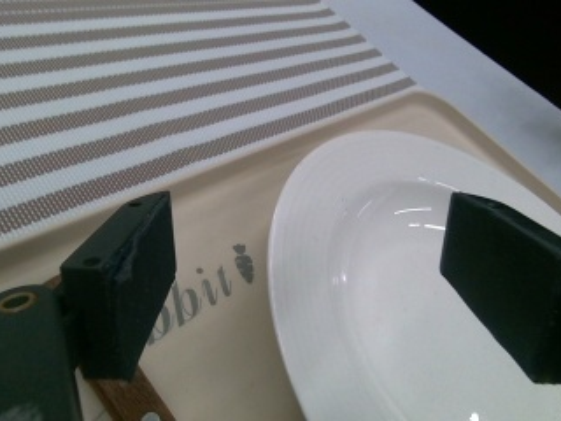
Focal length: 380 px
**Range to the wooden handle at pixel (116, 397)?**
12.1 centimeters

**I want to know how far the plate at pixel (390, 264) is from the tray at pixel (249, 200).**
8.4 centimeters

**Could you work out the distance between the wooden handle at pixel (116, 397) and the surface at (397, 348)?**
12.3 centimeters

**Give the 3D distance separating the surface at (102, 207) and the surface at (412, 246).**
16.8 centimeters

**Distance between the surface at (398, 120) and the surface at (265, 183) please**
15.1 centimeters

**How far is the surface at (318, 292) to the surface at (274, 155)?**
9.9 centimeters

